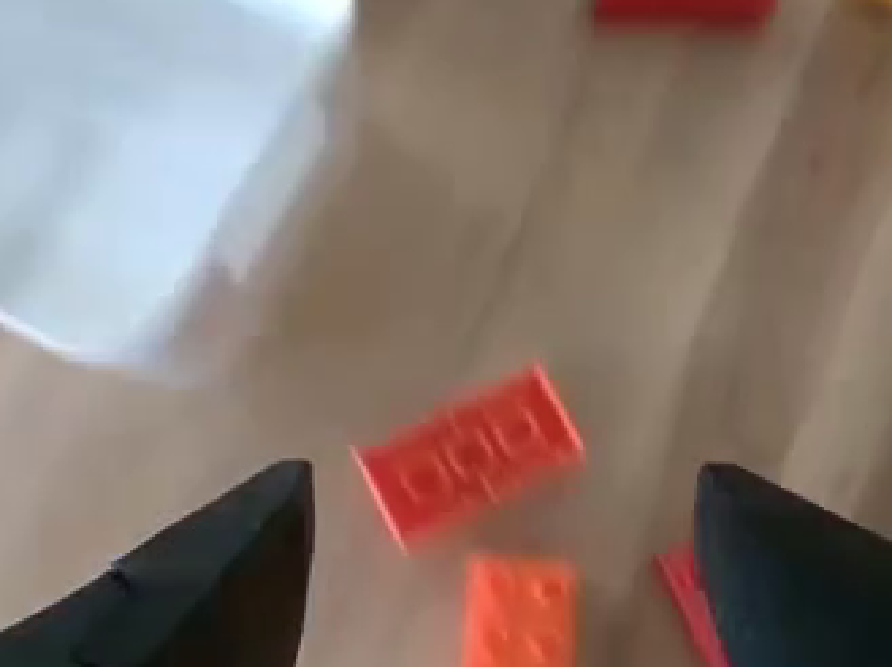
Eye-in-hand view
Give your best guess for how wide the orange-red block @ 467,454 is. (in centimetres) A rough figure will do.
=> approximately 3 centimetres
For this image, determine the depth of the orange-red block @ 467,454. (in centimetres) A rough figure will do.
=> approximately 27 centimetres
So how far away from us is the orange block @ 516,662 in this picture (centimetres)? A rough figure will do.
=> approximately 26 centimetres
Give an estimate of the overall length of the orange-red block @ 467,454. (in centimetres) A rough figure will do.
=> approximately 7 centimetres
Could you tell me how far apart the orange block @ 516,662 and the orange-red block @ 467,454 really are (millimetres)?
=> approximately 63 millimetres
